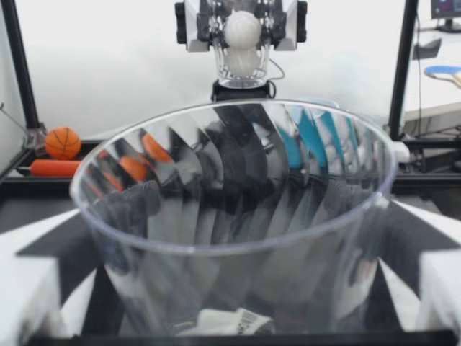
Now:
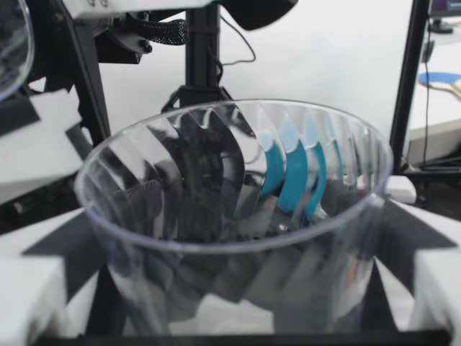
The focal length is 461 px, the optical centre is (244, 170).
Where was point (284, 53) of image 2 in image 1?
[305, 44]
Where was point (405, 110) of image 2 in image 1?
[401, 88]
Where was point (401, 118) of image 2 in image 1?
[398, 95]
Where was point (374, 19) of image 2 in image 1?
[376, 16]
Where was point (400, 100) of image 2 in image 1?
[397, 80]
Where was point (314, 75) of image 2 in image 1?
[329, 62]
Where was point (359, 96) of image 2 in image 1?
[365, 79]
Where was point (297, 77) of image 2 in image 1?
[315, 64]
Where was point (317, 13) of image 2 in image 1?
[331, 12]
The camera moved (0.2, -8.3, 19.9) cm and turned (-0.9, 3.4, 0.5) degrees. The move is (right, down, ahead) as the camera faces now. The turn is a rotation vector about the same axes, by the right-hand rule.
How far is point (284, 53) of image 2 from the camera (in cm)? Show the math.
In image 1: (305, 44)
Lens distortion: small
Without the rotation = (305, 44) rotated by (0.9, -3.4, -0.5) degrees = (276, 37)
Parallax in y = 37 - 53 = -16 px
Pixels from centre = 37 - 170 = -133 px
Depth = (focal length * move down - pixels from centre * move ahead) / parallax = (461 * (-8.3) - (-133) * 19.9) / (-16) = (-3826.3 - (-2646.7)) / (-16) = -1179.6 / (-16) = 73.7 cm
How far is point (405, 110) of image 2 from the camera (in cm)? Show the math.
In image 1: (401, 88)
Lens distortion: small
Without the rotation = (401, 88) rotated by (0.9, -3.4, -0.5) degrees = (371, 81)
Parallax in x = 371 - 405 = -34 px
Pixels from centre = 371 - 244 = 127 px
Depth = (focal length * move right - pixels from centre * move ahead) / parallax = (461 * 0.2 - 127 * 19.9) / (-34) = (92.2 - 2527.3) / (-34) = -2435.1 / (-34) = 71.6 cm
